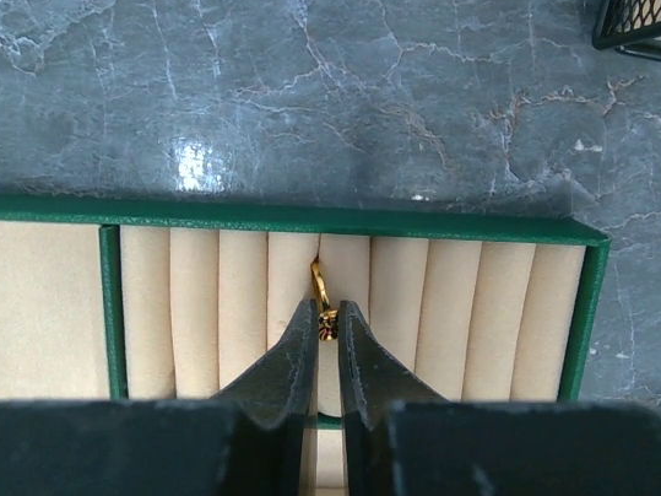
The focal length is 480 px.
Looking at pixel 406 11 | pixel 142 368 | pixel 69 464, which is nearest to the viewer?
pixel 69 464

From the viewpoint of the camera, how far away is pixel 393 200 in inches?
6.24

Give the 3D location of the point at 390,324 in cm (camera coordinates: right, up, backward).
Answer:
(2.0, -2.6, -16.3)

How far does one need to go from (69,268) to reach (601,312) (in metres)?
0.185

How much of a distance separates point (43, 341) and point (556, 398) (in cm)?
18.3

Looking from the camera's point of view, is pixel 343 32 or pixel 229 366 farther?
pixel 229 366

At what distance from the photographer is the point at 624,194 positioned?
157mm

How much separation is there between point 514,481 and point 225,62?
144 mm

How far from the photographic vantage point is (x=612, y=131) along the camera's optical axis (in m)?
0.152

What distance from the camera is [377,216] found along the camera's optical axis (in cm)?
15.4

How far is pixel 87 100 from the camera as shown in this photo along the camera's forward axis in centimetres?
15.1

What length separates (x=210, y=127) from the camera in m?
0.153

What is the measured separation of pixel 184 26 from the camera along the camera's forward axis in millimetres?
145

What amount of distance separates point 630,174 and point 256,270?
127mm

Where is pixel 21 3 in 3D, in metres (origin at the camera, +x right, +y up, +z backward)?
(-0.093, 0.074, -0.143)

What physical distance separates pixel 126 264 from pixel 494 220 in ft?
0.396

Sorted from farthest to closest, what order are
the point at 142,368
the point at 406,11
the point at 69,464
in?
the point at 142,368 > the point at 406,11 > the point at 69,464

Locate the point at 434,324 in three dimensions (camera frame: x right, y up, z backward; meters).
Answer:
(0.035, -0.026, -0.163)

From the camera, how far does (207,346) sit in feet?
0.540

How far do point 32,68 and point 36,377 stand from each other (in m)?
0.107

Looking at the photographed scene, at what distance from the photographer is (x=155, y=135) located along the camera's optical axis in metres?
0.154
